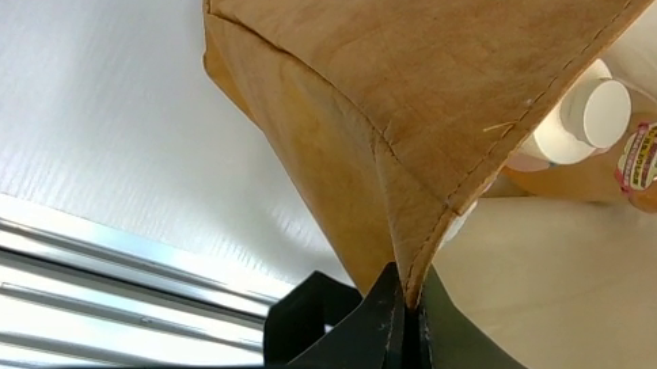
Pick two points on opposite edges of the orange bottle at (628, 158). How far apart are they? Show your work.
Physical size ≈ 5.7 cm
Edge pixels: (622, 200), (636, 112)
Apparent size = √((636 − 622)² + (200 − 112)²) = 89 px
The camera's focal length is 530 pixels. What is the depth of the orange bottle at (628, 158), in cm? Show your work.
Depth = focal length × physical size ÷ apparent size = 530 × 5.7 ÷ 89 = 33.9 cm
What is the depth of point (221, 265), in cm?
37.8
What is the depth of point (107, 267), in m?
0.341
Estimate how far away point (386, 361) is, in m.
0.081
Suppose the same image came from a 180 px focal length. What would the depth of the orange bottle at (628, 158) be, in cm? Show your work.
Depth = focal length × physical size ÷ apparent size = 180 × 5.7 ÷ 89 = 11.5 cm
